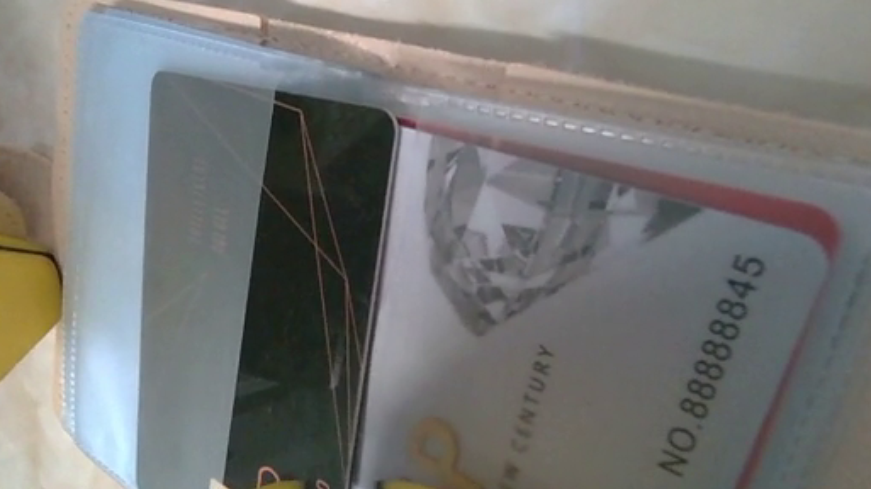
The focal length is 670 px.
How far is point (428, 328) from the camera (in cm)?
8.6
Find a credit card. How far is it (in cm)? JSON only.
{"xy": [591, 321], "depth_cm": 7.4}
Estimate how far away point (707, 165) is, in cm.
6.6
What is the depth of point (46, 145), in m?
0.159
